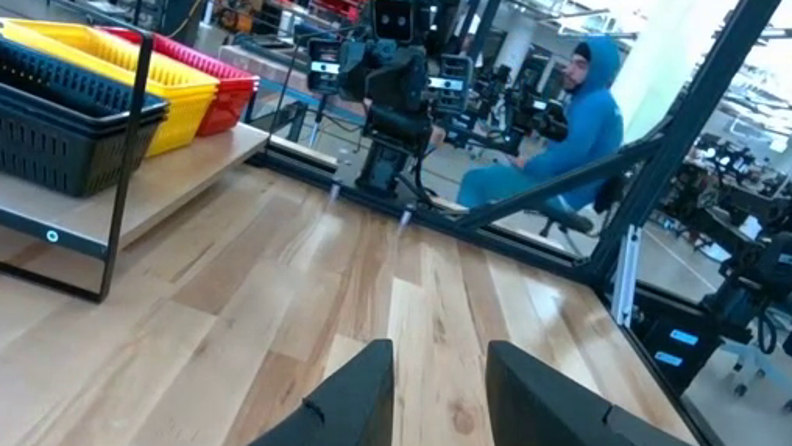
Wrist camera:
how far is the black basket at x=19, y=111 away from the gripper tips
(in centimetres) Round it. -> 36
